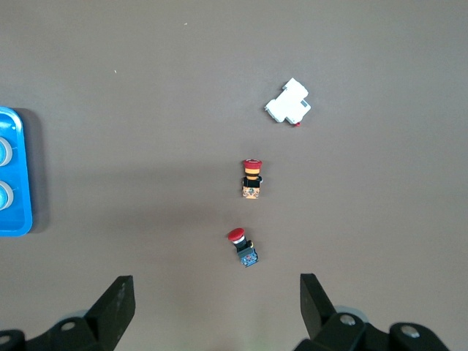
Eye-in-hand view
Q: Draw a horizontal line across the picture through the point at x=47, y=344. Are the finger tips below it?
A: no
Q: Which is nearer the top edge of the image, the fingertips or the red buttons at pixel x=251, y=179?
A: the red buttons at pixel x=251, y=179
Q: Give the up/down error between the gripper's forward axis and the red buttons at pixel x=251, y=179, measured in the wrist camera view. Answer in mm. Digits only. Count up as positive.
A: 6
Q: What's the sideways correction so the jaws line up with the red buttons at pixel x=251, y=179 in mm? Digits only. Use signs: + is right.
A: 46
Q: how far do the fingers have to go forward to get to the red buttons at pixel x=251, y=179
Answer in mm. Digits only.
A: 411
